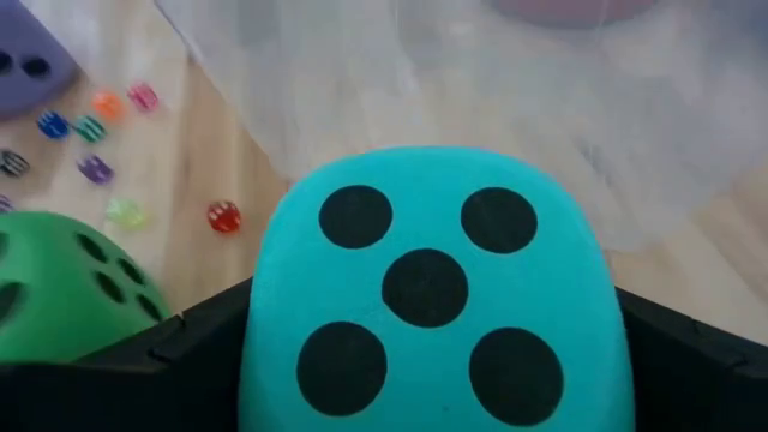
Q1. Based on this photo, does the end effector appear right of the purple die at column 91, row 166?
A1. Yep.

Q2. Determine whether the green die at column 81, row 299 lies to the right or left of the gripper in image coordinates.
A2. Left.

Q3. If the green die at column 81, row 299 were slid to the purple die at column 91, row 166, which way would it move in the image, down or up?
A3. Up.

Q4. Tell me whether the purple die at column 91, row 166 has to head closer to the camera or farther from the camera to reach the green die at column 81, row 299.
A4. Closer.

